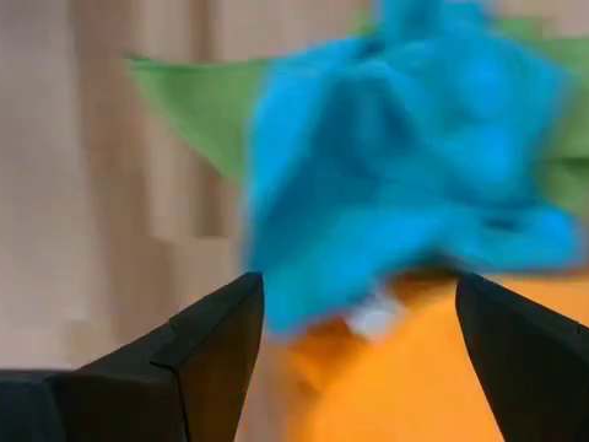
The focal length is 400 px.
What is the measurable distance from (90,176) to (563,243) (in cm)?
28.5

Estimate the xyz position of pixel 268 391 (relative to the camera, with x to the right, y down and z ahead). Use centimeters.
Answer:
(-1.7, 11.3, 26.5)

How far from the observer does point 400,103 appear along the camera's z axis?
214 mm

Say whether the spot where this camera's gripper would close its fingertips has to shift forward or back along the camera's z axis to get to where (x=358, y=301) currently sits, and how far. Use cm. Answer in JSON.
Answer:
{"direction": "forward", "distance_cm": 8.4}

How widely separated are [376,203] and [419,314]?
0.220 feet

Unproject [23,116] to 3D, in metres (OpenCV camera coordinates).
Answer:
(-0.166, -0.065, 0.259)

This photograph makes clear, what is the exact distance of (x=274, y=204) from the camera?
20.1 cm

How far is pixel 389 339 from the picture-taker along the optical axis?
0.590ft

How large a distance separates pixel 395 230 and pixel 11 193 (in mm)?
236

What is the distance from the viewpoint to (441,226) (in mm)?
202

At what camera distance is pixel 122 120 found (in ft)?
0.85

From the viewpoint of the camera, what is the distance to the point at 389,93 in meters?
0.21

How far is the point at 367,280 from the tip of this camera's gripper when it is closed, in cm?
8.8

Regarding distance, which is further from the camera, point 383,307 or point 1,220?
point 1,220

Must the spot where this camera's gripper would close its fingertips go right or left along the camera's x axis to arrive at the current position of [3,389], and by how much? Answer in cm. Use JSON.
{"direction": "left", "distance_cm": 4.5}

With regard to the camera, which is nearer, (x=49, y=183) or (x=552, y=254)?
(x=552, y=254)

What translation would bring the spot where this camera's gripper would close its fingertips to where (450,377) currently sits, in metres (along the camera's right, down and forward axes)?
(0.050, 0.050, 0.062)

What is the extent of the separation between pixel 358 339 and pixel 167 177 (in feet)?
0.52

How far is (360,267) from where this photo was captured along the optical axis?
197 mm

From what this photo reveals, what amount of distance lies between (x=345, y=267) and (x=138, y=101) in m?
0.17

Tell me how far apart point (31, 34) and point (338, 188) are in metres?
0.21

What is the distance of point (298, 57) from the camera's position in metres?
0.24

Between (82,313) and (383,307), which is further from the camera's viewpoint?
(82,313)

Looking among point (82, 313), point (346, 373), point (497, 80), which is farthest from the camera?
point (82, 313)

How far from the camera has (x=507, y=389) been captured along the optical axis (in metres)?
0.08

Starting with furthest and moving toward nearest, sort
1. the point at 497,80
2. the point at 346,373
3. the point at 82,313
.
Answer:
the point at 82,313, the point at 497,80, the point at 346,373

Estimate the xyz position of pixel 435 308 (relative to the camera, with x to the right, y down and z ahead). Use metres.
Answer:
(0.065, 0.041, 0.179)
